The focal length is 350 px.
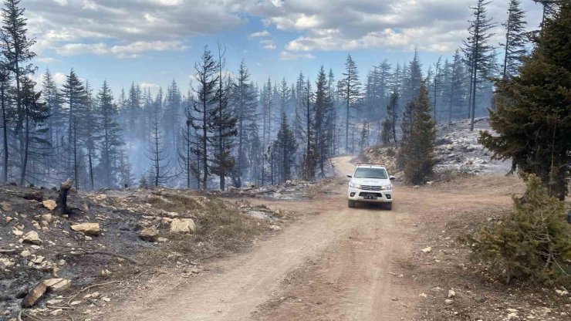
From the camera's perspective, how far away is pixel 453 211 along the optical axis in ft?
46.6

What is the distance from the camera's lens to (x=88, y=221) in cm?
887

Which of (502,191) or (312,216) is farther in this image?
(502,191)

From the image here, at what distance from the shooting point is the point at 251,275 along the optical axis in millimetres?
7285

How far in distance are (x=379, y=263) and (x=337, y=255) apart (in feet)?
3.48

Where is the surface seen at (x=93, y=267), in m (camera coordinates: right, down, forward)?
(-3.81, 2.13, 6.95)

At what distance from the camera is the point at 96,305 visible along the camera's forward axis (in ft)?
18.4

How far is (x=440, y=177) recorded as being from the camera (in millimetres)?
27219

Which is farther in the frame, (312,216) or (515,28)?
(515,28)

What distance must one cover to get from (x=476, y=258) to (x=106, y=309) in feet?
21.1

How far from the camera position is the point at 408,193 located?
22344mm

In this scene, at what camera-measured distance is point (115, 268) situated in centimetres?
710

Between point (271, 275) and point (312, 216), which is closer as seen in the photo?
point (271, 275)

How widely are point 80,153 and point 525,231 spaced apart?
74.1 m

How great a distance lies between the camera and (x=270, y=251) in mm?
9156

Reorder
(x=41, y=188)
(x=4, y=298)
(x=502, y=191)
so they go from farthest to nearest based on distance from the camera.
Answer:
1. (x=502, y=191)
2. (x=41, y=188)
3. (x=4, y=298)

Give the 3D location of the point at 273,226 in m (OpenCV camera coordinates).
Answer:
(-0.41, 2.28, 12.05)

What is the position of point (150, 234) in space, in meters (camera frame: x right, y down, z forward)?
(-3.47, 1.91, 8.96)

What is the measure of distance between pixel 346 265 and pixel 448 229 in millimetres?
4738

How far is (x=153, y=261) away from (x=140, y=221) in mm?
2755

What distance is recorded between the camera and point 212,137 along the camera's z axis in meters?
26.9

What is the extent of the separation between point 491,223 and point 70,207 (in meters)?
11.8

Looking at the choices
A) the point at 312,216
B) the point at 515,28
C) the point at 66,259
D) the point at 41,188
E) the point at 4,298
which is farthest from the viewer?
the point at 515,28
